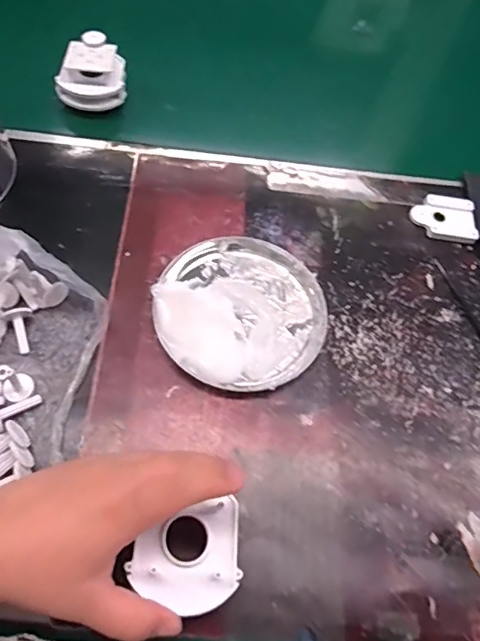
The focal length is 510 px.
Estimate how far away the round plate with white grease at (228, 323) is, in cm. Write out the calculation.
Edges: (151, 314), (327, 314)
Real size ~ 13.3 cm
Size in the image = 327 - 151 = 176 px
Depth = focal length * real size / size in the image = 510 * 13.3 / 176 = 38.5 cm
